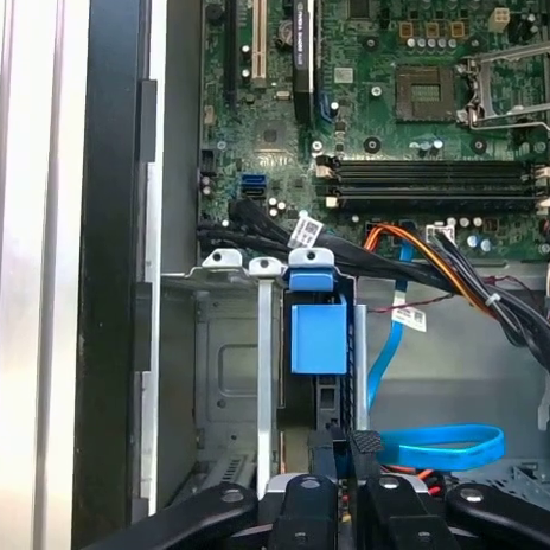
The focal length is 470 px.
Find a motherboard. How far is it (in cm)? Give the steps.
Pixel: (341, 90)
Edge pixels: (203, 120), (536, 120)
Apparent size = 536 - 203 = 333 px
Real size ≈ 23.1 cm
Depth = focal length · real size / apparent size = 470 · 23.1 / 333 = 32.6 cm
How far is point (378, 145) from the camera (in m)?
0.329
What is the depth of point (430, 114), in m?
0.330
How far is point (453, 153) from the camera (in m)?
0.329
